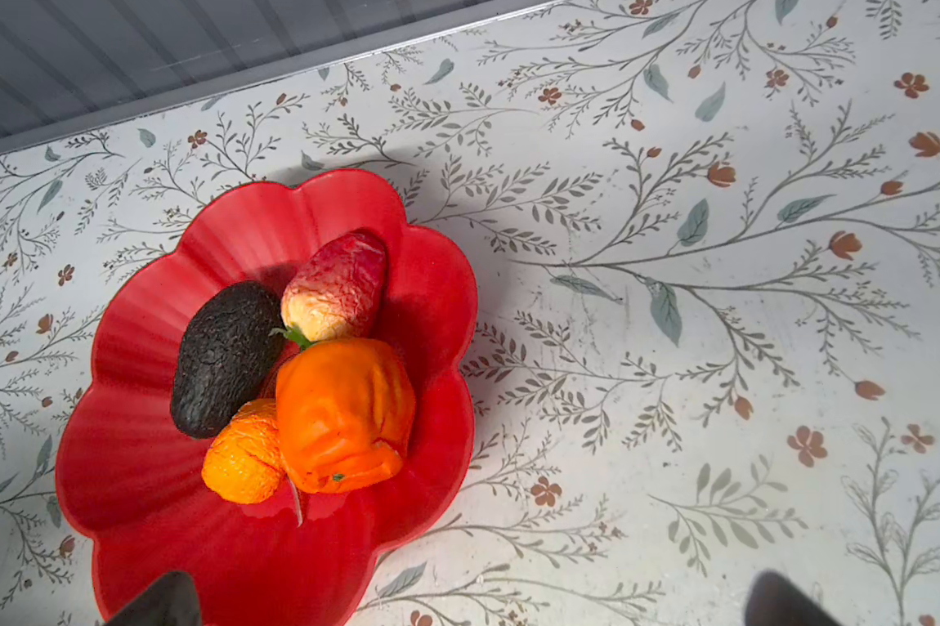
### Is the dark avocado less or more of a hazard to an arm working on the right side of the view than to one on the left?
less

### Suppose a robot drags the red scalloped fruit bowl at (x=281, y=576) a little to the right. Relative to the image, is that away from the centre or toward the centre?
toward the centre

